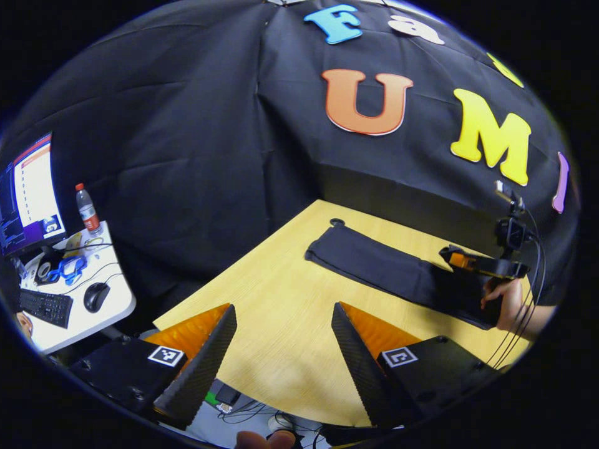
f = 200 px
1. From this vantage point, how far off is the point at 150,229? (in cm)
68 centimetres
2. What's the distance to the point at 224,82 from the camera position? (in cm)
59 centimetres
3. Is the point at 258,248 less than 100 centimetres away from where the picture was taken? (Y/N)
Y
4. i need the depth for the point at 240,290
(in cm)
41 centimetres
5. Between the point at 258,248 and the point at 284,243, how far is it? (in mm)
81 millimetres
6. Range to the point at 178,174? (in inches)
26 inches
